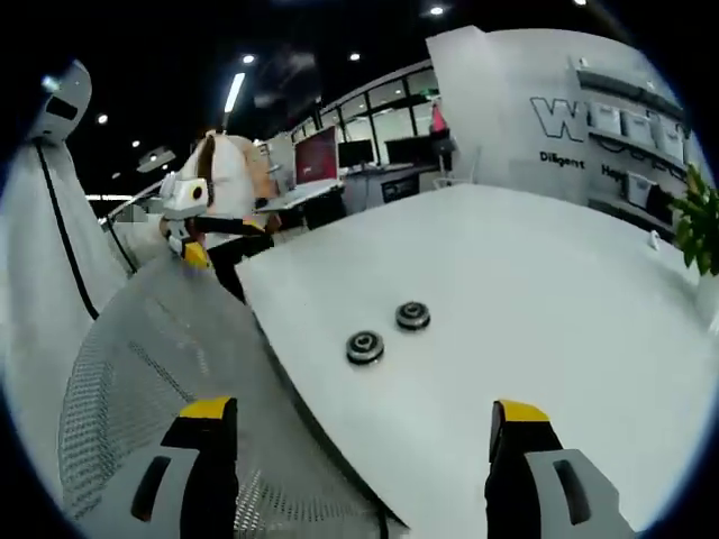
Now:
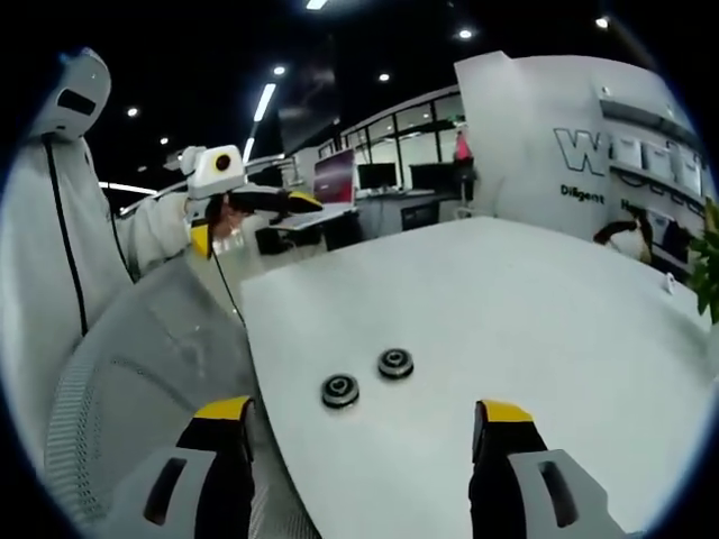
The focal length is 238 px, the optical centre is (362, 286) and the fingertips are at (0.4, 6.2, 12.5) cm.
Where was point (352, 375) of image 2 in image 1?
[375, 331]
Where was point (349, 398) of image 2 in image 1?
[375, 353]
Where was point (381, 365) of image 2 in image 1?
[400, 318]
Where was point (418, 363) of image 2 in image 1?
[433, 315]
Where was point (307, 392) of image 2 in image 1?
[331, 351]
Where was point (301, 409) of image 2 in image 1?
[327, 368]
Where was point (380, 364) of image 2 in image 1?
[398, 317]
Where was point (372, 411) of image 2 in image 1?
[396, 364]
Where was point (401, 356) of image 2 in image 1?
[418, 308]
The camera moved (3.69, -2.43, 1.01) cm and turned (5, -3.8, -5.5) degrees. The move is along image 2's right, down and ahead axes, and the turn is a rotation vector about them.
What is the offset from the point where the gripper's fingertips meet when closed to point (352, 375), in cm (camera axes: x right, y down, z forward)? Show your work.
Same point in image 1: (375, 331)
Lens distortion: small
Corrected for the turn = (375, 331) rotated by (-5, 3.8, 5.5) degrees = (386, 355)
Disparity in x = 386 − 352 = 34 px
Pixels from centre = 386 − 362 = 24 px
Depth = (focal length × move right − pixels from centre × move ahead) / disparity = (238 × 3.69 − 24 × 1.01) / 34 = (878.22 − 24.24) / 34 = 853.98 / 34 = 25.1 cm
Right of the camera ≈ -1.1 cm
Down from the camera ≈ 9.9 cm
From the fingertips = (right, down, depth) − fingertips = (-1.1, 9.9, 25.1) − (0.4, 6.2, 12.5) = (-1.5, 3.7, 12.6) cm
Would the fingertips close on that exact spot? no
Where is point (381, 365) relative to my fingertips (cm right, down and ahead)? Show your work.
Same point in image 1: (400, 318)
Lens distortion: small
Corrected for the turn = (400, 318) rotated by (-5, 3.8, 5.5) degrees = (413, 344)
Disparity in x = 413 − 381 = 32 px
Pixels from centre = 413 − 362 = 51 px
Depth = (focal length × move right − pixels from centre × move ahead) / disparity = (238 × 3.69 − 51 × 1.01) / 32 = (878.22 − 51.51) / 32 = 826.71 / 32 = 25.8 cm
Right of the camera ≈ 2.2 cm
Down from the camera ≈ 9.0 cm
From the fingertips = (right, down, depth) − fingertips = (2.2, 9.0, 25.8) − (0.4, 6.2, 12.5) = (1.8, 2.8, 13.3) cm
Would the fingertips close on that exact spot? no
